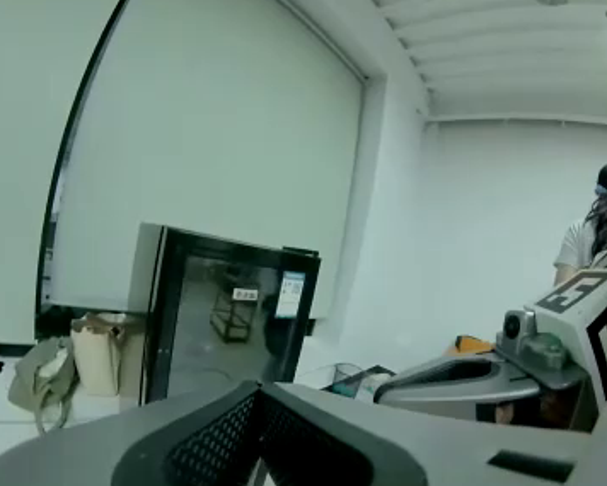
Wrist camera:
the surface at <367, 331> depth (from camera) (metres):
2.09
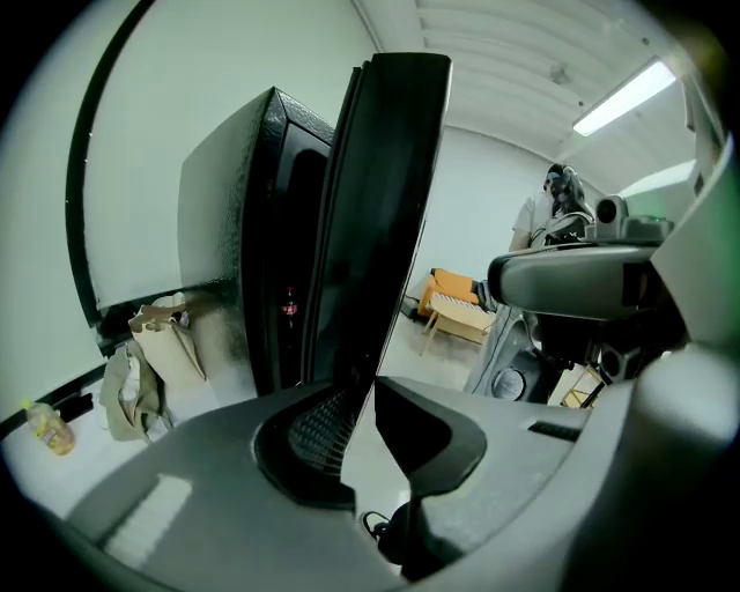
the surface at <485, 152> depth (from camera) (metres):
1.82
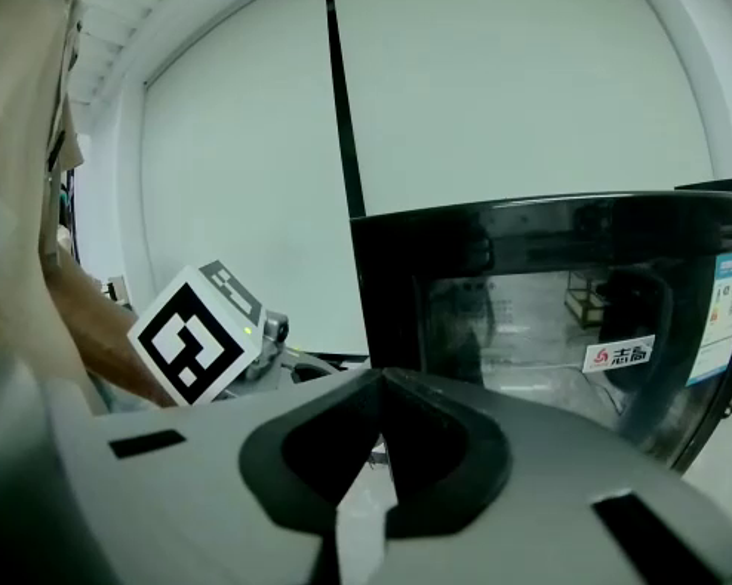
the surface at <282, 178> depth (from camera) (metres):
0.84
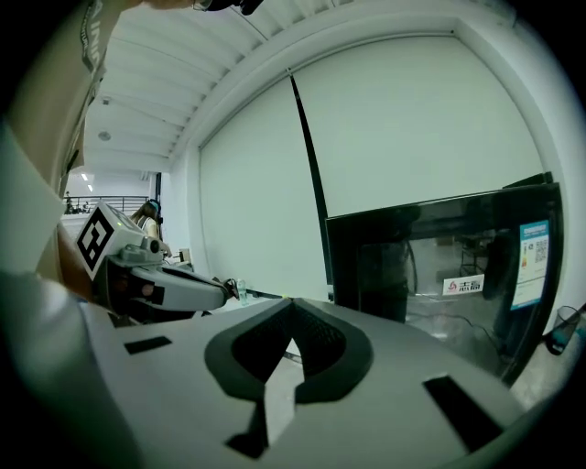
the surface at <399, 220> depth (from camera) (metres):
0.14
